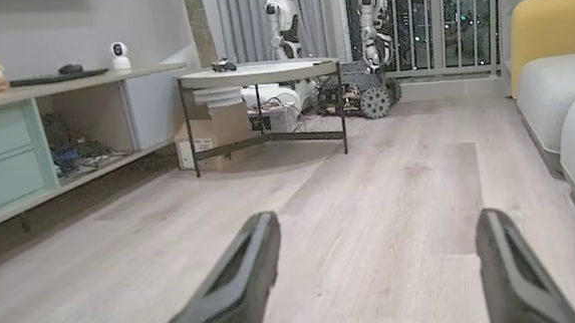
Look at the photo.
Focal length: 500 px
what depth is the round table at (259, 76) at The depth is 2.27 m.
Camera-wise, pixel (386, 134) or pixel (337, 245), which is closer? Pixel (337, 245) is closest.
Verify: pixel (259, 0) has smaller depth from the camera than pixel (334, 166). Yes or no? no
